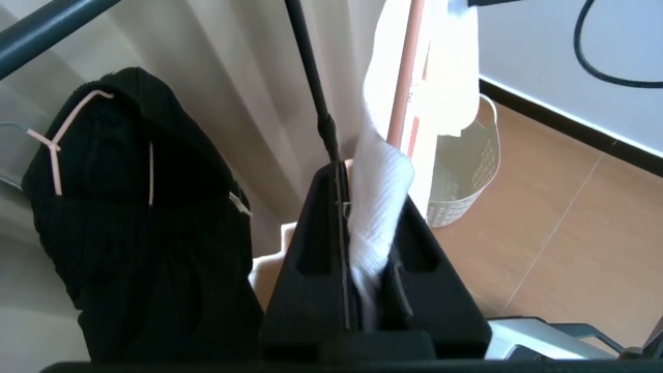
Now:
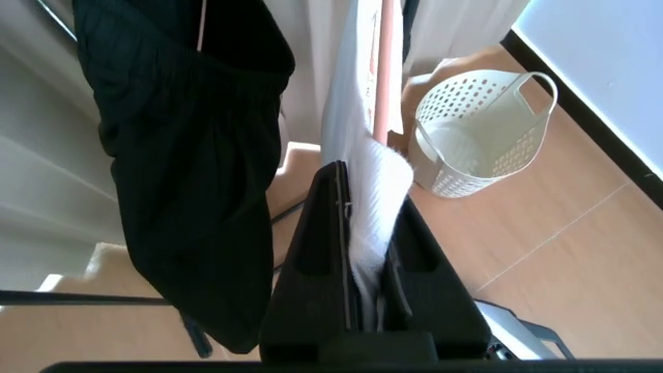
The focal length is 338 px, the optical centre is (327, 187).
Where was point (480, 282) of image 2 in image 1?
[504, 298]
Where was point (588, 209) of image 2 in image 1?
[577, 192]
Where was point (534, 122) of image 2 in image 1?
[487, 135]
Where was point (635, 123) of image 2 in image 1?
[579, 104]
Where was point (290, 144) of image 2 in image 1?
[283, 226]
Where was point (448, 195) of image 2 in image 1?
[440, 224]
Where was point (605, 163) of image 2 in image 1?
[573, 145]
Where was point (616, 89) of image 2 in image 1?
[549, 81]
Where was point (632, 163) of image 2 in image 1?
[596, 137]
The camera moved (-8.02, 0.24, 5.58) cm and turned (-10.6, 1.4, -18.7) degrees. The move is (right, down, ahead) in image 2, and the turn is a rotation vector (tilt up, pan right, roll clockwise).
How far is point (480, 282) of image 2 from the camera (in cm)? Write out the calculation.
Same point in image 1: (504, 298)
Lens distortion: small
Corrected for the turn = (504, 298) rotated by (10.6, -1.4, 18.7) degrees = (452, 278)
Parallax in x = 452 - 480 = -28 px
Pixels from centre = 452 - 327 = 125 px
Depth = (focal length * move right - pixels from centre * move ahead) / parallax = (338 * (-8.02) - 125 * 5.58) / (-28) = (-2710.76 - 697.5) / (-28) = -3408.26 / (-28) = 121.7 cm
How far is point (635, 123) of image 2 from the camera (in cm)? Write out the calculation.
Same point in image 1: (579, 104)
Lens distortion: small
Corrected for the turn = (579, 104) rotated by (10.6, -1.4, 18.7) degrees = (600, 126)
Parallax in x = 600 - 635 = -35 px
Pixels from centre = 600 - 327 = 273 px
Depth = (focal length * move right - pixels from centre * move ahead) / parallax = (338 * (-8.02) - 273 * 5.58) / (-35) = (-2710.76 - 1523.34) / (-35) = -4234.1 / (-35) = 121.0 cm
